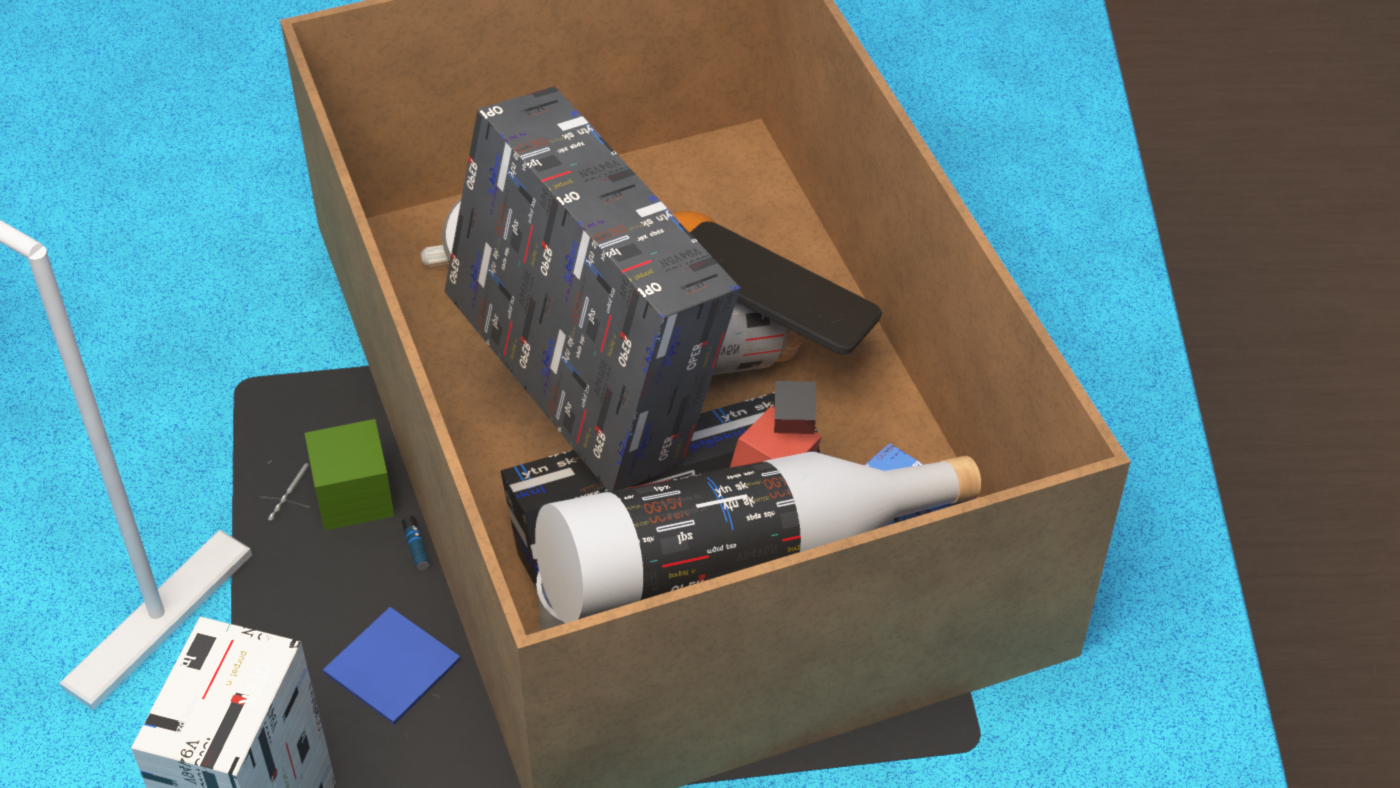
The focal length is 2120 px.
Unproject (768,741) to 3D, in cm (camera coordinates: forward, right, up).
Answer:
(141.8, 4.6, -23.3)

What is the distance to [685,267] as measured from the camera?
4.447ft

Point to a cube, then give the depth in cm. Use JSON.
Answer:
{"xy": [795, 407], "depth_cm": 142.9}

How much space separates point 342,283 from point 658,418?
393 millimetres

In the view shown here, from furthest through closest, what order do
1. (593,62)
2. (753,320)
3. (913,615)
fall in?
(593,62)
(753,320)
(913,615)

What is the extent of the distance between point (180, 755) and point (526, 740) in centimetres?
21.1

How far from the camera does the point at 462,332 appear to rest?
1.681 meters

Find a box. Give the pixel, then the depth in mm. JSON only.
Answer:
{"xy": [235, 716], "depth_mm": 1251}

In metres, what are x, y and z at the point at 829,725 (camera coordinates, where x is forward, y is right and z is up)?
(1.433, 0.088, -0.224)

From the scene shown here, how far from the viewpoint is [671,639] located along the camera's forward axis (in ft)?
4.207

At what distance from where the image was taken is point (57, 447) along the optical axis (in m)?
1.607

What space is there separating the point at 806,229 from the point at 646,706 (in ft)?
1.824

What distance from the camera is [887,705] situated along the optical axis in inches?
56.74

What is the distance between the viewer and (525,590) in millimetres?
1520

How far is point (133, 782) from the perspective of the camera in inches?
55.94

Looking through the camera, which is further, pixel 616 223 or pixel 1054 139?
pixel 1054 139

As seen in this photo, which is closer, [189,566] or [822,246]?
[189,566]

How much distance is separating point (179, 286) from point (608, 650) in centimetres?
62.8

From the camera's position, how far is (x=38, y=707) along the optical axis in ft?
4.785
